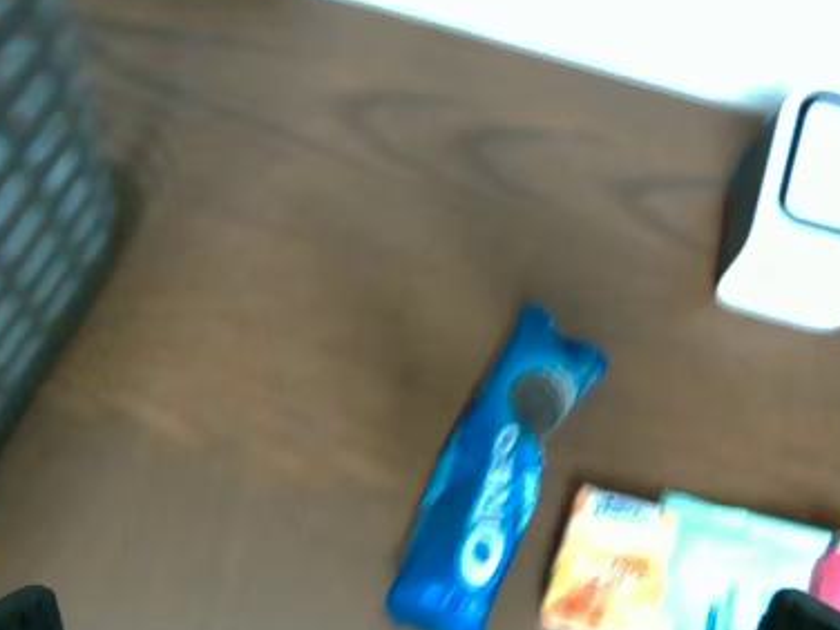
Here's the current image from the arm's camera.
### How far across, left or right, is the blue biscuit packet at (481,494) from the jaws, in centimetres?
right: 4.0 cm

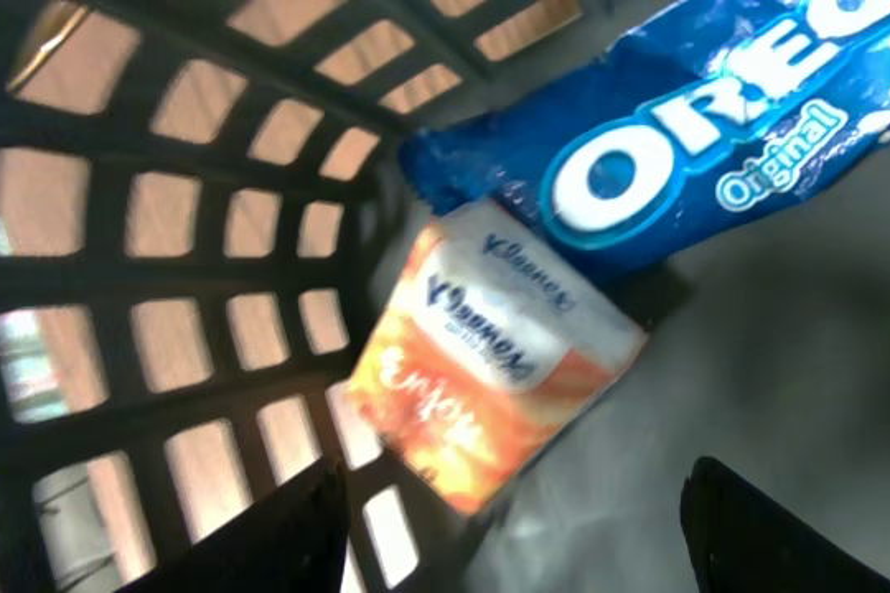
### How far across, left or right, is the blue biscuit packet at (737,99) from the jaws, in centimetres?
right: 5.3 cm

